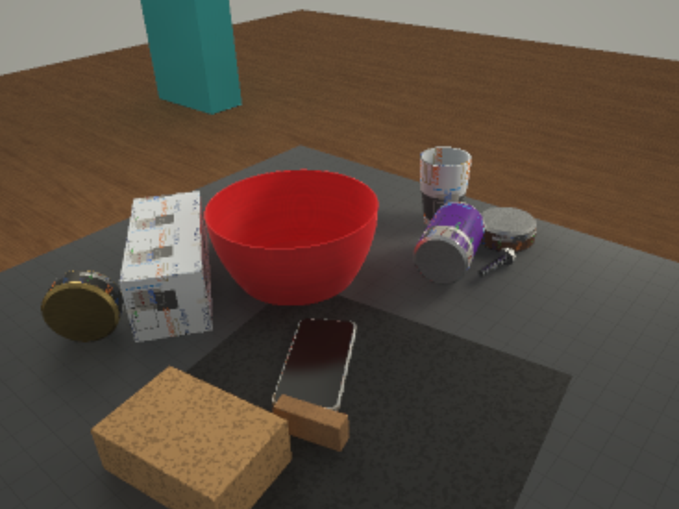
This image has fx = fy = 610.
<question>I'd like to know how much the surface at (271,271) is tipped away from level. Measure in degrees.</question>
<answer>About 78 deg.</answer>
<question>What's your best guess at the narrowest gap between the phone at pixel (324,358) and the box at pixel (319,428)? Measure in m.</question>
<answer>About 0.008 meters.</answer>
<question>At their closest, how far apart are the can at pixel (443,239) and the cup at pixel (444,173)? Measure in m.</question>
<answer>About 0.031 meters.</answer>
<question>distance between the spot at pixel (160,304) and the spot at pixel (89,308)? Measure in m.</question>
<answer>About 0.079 meters.</answer>
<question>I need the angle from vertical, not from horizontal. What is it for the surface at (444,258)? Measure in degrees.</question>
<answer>About 0 deg.</answer>
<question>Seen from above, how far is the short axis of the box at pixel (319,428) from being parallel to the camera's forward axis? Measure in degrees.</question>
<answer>About 25 deg.</answer>
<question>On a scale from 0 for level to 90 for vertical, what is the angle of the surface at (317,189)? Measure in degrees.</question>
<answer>About 80 deg.</answer>
